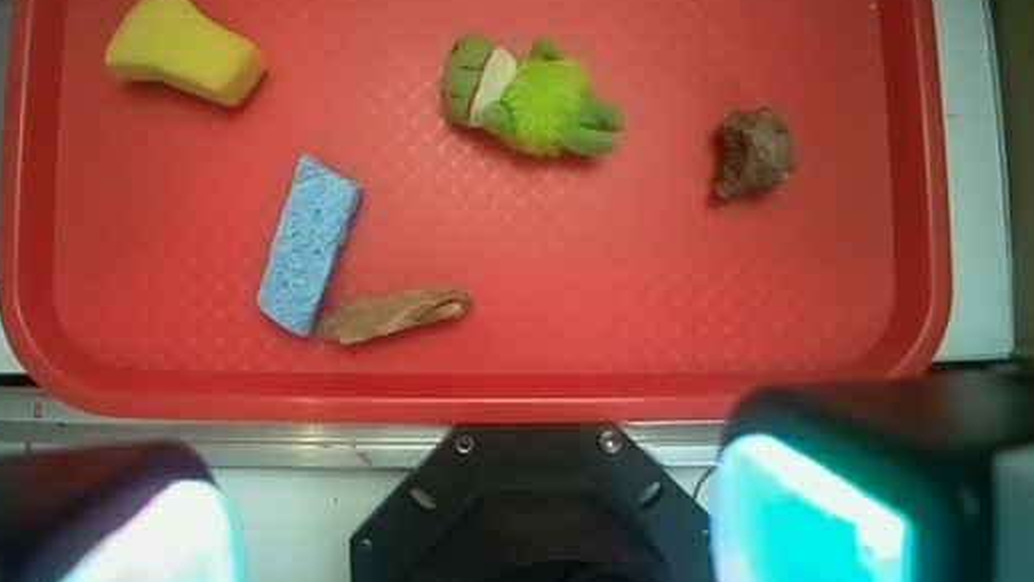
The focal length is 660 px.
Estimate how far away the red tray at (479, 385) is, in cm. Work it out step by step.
Physical span ≈ 40.5 cm
Edges: (9, 93), (937, 93)
Apparent span = 937 - 9 = 928 px
Distance from the camera = focal length · physical span / apparent span = 660 · 40.5 / 928 = 28.8 cm
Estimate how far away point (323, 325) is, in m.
0.267
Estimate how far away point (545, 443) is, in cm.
26.5
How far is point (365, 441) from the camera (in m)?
0.278
